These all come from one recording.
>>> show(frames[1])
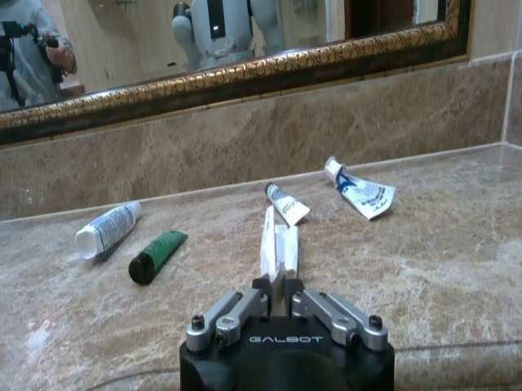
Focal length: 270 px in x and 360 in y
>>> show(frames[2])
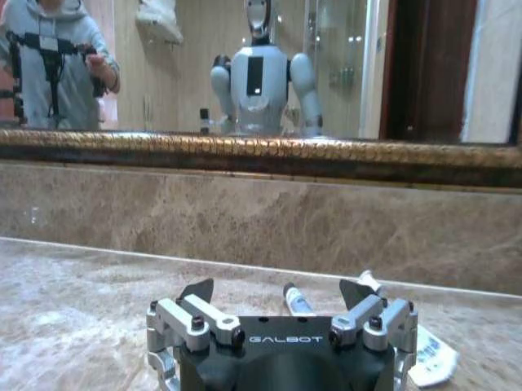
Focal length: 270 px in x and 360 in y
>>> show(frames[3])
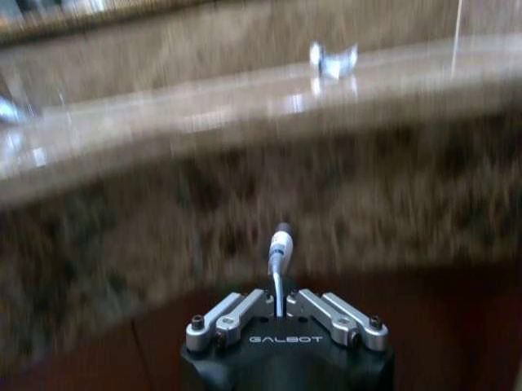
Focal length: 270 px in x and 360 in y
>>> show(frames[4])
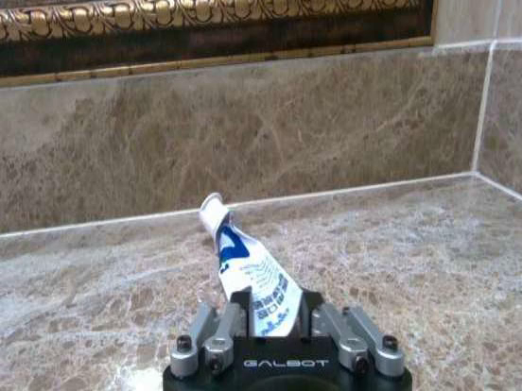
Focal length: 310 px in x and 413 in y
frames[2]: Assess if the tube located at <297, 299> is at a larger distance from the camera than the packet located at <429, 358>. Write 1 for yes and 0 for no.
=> 1
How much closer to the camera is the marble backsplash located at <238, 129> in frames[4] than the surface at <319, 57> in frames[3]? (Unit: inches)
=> 8.8
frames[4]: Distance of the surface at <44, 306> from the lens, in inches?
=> 9.8
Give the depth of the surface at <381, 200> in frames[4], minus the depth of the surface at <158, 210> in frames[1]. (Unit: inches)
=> -6.2
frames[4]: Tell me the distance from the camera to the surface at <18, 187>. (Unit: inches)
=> 13.4
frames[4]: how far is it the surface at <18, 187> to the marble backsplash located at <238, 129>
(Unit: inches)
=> 9.9
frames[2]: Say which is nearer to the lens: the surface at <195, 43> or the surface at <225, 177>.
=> surface at <225, 177>
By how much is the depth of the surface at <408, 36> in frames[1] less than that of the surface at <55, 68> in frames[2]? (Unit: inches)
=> 35.0
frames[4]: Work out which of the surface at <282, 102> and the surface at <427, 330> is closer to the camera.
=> surface at <427, 330>
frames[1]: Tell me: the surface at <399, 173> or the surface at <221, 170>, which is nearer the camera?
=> surface at <399, 173>
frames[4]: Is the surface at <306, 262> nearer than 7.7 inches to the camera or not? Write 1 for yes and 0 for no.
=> 0
